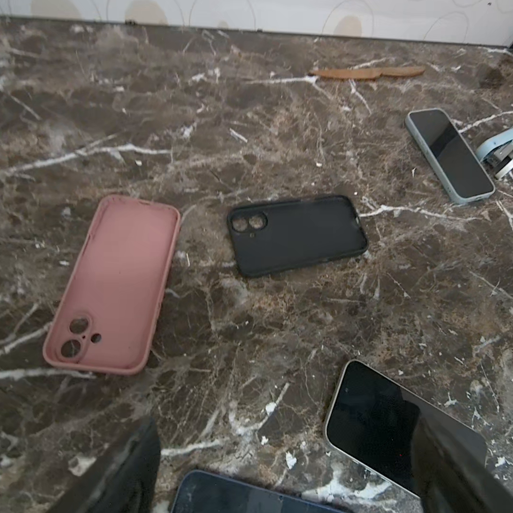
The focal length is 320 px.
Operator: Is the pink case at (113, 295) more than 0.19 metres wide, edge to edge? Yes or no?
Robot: no
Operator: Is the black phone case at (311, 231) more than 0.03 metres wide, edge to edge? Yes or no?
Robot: yes
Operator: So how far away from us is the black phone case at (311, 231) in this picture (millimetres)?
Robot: It's about 354 millimetres away.
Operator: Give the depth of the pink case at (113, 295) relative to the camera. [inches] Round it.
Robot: 11 inches from the camera.
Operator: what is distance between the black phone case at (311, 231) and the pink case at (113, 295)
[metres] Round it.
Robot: I'd say 0.20 metres.
